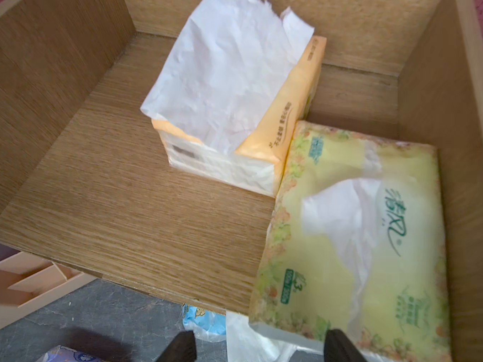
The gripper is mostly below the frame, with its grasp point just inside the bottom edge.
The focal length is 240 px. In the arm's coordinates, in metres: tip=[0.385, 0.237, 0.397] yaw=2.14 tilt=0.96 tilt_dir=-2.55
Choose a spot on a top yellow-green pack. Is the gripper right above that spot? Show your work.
Top yellow-green pack: at (358, 251)
Spot straight below the gripper: (261, 346)
Gap right in the picture: about 0.049 m
Gap up in the picture: about 0.038 m
Picture right, in the arm's axes = (cos(yaw), sin(yaw)) = (cos(2.14), sin(2.14)) = (-0.539, 0.842)
Picture up, in the arm's axes = (-sin(yaw), cos(yaw)) = (-0.842, -0.539)
Move = gap right * picture right + gap up * picture up = 0.049 * (-0.539, 0.842) + 0.038 * (-0.842, -0.539) = (-0.058, 0.021) m
New position = tip + move = (0.385, 0.237) + (-0.058, 0.021) = (0.327, 0.258) m
Length of the move = sqrt((-0.058)^2 + 0.021^2) = 0.062 m
Lined up (within 0.02 m)? 0.062 >= 0.02, so no
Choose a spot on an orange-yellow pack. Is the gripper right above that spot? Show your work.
Orange-yellow pack: at (241, 111)
Spot straight below the gripper: (261, 346)
Gap right in the picture: about -0.012 m
Gap up in the picture: about 0.123 m
Picture right, in the arm's axes = (cos(yaw), sin(yaw)) = (cos(2.14), sin(2.14)) = (-0.539, 0.842)
Picture up, in the arm's axes = (-sin(yaw), cos(yaw)) = (-0.842, -0.539)
Move = gap right * picture right + gap up * picture up = -0.012 * (-0.539, 0.842) + 0.123 * (-0.842, -0.539) = (-0.097, -0.076) m
New position = tip + move = (0.385, 0.237) + (-0.097, -0.076) = (0.288, 0.161) m
Length of the move = sqrt((-0.097)^2 + (-0.076)^2) = 0.123 m
Lined up (within 0.02 m)? 0.123 >= 0.02, so no
